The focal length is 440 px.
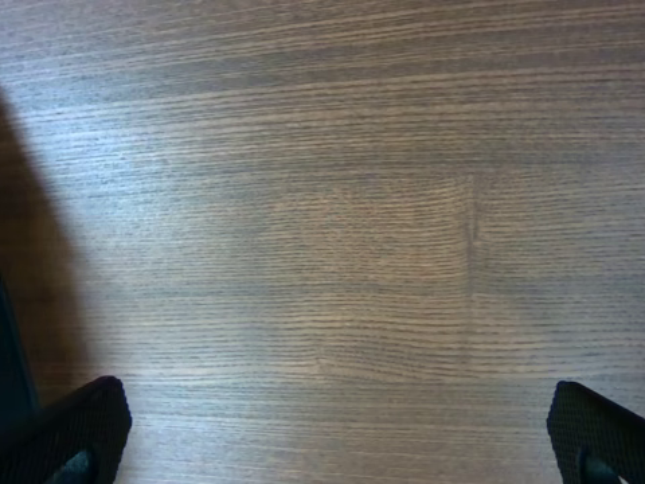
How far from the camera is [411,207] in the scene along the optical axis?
7.93 inches

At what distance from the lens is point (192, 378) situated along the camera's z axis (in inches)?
9.52

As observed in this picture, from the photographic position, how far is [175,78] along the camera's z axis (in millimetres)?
207

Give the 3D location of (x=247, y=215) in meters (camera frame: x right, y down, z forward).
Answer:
(-0.036, -0.013, 0.216)

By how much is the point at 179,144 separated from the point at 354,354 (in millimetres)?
135

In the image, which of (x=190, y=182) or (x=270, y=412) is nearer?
(x=190, y=182)

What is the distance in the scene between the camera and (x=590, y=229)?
190 mm

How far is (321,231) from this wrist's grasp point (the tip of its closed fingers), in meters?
0.123

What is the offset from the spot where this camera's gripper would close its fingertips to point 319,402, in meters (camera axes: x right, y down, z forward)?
(-0.005, 0.051, 0.137)

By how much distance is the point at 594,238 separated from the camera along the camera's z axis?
0.190 m

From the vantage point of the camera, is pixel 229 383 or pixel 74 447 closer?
pixel 74 447

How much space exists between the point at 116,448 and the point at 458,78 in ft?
0.589

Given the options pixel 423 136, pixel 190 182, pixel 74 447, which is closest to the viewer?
pixel 74 447

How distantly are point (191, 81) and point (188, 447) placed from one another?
7.84 inches

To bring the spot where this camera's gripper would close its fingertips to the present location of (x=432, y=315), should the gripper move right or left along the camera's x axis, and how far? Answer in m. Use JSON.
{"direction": "right", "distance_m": 0.050}

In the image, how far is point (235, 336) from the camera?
0.232 m

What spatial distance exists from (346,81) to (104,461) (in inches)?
6.54

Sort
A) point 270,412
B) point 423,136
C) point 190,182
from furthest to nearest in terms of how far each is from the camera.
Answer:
point 270,412, point 190,182, point 423,136

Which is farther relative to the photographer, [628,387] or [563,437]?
[628,387]

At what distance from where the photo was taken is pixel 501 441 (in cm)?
21.9

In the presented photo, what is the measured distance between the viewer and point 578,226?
0.625 ft

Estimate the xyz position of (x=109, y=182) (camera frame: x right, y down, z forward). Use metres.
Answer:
(-0.108, -0.030, 0.225)

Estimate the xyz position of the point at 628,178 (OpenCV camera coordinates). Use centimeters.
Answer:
(13.3, -2.8, 18.3)

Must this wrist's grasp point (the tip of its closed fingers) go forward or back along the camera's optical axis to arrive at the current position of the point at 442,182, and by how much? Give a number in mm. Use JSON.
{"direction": "forward", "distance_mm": 102}

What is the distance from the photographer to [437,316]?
210 millimetres

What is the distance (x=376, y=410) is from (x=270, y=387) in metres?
0.058

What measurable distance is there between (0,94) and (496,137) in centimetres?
24.3
